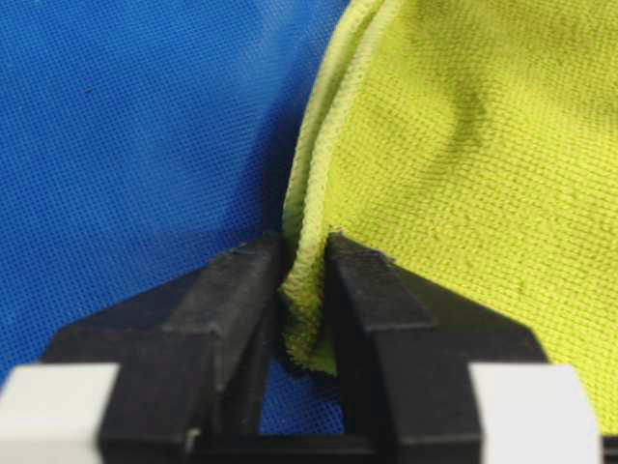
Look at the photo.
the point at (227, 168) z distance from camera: 16 cm
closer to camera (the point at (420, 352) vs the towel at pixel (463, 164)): The point at (420, 352)
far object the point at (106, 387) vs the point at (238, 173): The point at (238, 173)
